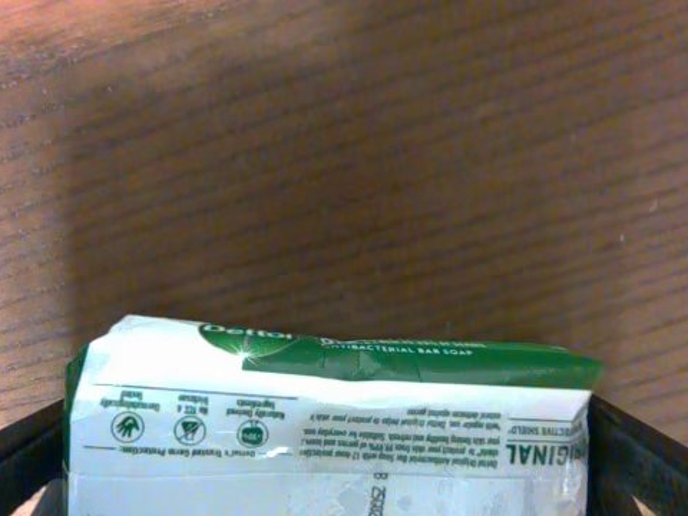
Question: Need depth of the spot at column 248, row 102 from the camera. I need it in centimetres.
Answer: 8.6 centimetres

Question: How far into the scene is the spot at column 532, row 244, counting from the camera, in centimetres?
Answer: 9.2 centimetres

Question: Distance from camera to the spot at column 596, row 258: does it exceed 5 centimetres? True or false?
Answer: True

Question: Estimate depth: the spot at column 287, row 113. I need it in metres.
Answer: 0.086 metres

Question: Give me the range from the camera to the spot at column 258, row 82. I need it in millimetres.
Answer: 85 millimetres

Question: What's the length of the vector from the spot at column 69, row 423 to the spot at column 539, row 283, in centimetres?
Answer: 8.7 centimetres

